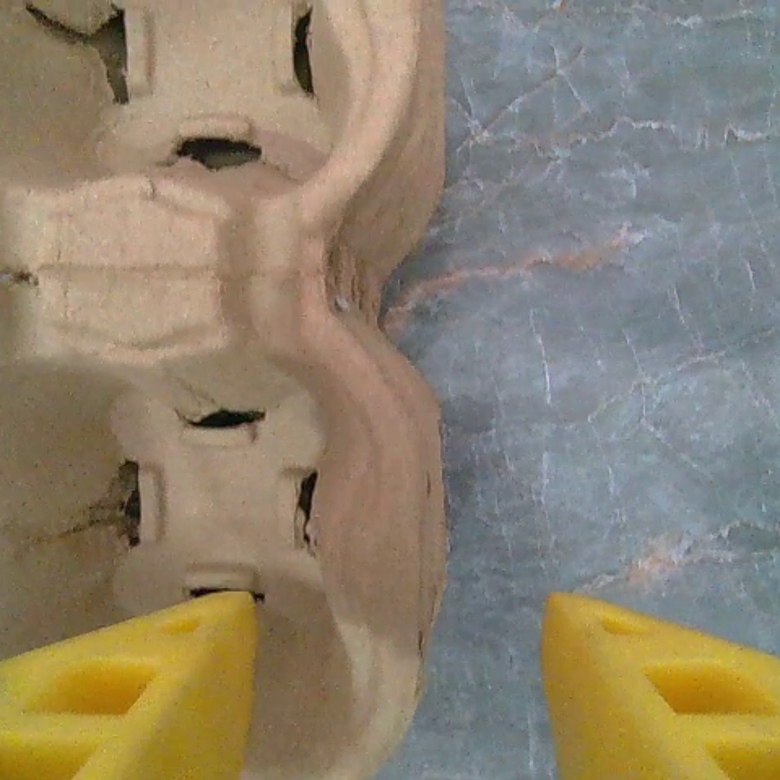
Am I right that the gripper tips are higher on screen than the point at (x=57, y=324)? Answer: No.
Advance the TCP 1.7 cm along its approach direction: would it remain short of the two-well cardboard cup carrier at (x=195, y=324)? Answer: Yes.
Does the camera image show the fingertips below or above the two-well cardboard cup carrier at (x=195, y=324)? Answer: Below.
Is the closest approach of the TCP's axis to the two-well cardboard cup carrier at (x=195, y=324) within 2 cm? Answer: No.
